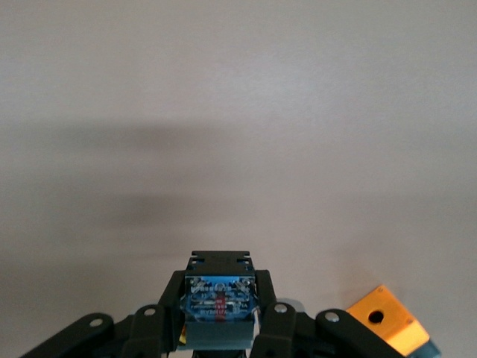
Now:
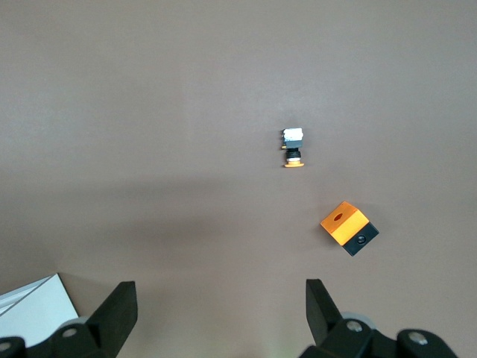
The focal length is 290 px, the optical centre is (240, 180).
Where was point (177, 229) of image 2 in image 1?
[122, 314]
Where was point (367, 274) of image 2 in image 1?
out of view
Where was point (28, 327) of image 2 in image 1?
out of view
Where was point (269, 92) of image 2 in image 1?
[288, 110]
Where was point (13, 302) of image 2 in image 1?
out of view
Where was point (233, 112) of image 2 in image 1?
[225, 139]
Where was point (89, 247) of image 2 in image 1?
out of view
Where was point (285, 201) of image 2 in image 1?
[294, 281]
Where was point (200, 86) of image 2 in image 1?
[169, 90]
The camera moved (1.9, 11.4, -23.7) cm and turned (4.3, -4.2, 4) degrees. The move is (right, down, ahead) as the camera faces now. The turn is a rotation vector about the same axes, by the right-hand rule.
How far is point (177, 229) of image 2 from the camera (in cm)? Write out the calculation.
In image 1: (122, 314)
Lens distortion: small
With the camera's turn undone = (122, 314) rotated by (-4.3, 4.2, -4) degrees = (152, 345)
Parallax in y = 345 − 229 = 116 px
Pixels from centre = 345 − 180 = 165 px
Depth = (focal length × move down − pixels from centre × move ahead) / parallax = (290 × 11.4 − 165 × (-23.7)) / 116 = (3306 − (-3910.5)) / 116 = 7216.5 / 116 = 62.2 cm
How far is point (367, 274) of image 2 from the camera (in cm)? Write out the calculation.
In image 1: out of view, so can't triangulate
Depth ≈ 63.7 cm
